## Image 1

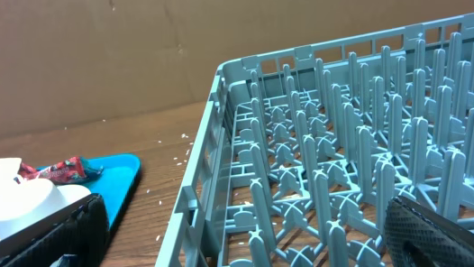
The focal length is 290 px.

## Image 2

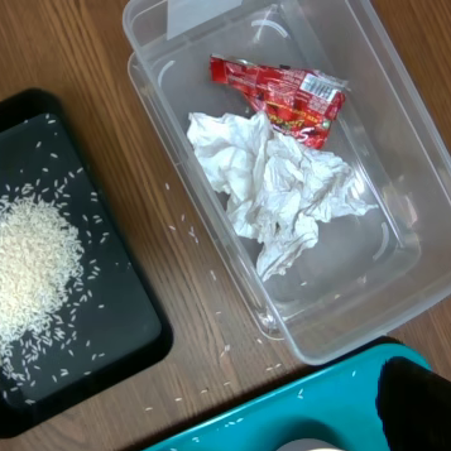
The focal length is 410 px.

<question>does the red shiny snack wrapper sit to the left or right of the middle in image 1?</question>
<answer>left</answer>
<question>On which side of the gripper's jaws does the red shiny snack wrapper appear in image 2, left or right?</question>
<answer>right</answer>
